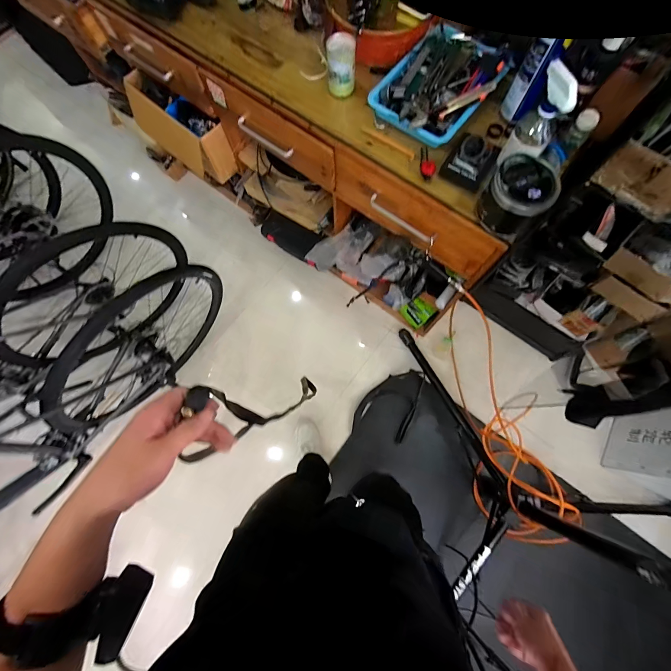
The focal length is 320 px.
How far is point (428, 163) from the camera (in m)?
0.726
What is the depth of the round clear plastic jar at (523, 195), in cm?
66.2
